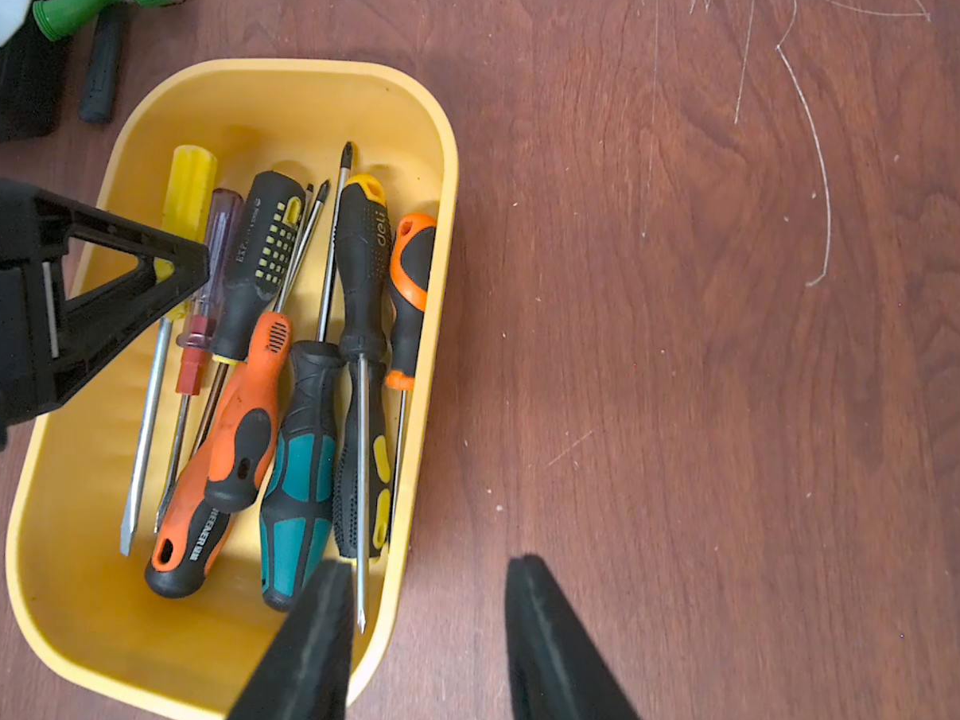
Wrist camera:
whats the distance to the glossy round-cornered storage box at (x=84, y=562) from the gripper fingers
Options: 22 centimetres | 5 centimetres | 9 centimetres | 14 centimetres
22 centimetres

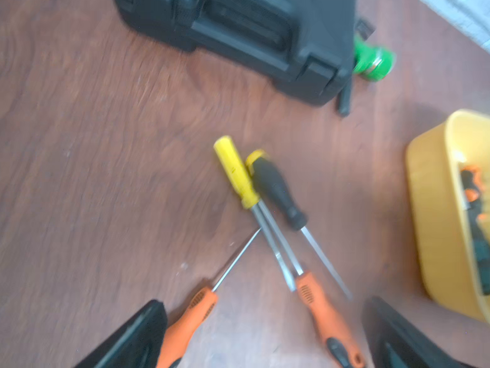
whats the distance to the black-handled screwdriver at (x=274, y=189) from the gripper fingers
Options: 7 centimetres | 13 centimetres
13 centimetres

